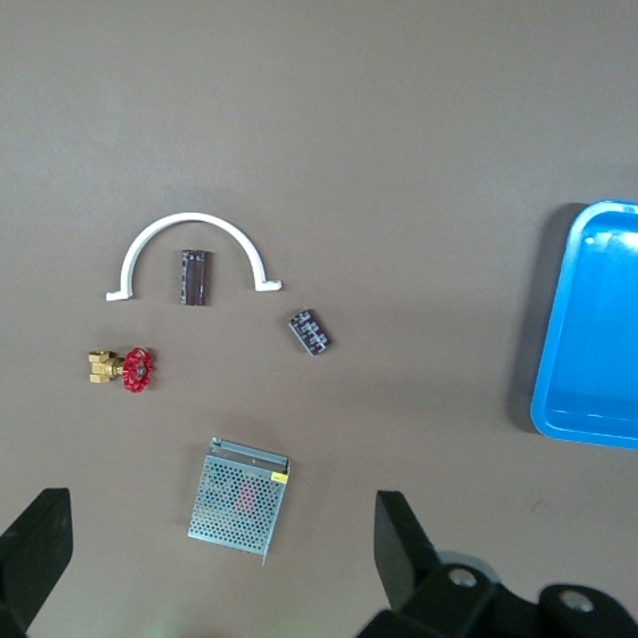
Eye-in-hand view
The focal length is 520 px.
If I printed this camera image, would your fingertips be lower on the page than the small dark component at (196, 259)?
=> Yes.
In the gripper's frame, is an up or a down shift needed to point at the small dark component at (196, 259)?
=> Up.
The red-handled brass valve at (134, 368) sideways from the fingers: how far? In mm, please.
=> 127 mm left.
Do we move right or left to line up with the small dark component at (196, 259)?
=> Left.
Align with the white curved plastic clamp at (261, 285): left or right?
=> Right.
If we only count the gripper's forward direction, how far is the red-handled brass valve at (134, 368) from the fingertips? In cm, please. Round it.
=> 42 cm.
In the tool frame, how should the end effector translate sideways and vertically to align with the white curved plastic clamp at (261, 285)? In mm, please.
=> 16 mm right, then 70 mm up.
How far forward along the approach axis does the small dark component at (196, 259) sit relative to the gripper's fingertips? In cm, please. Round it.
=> 42 cm.
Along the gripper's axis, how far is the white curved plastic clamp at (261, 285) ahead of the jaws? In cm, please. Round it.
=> 42 cm.
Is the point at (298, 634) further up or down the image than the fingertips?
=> Down.
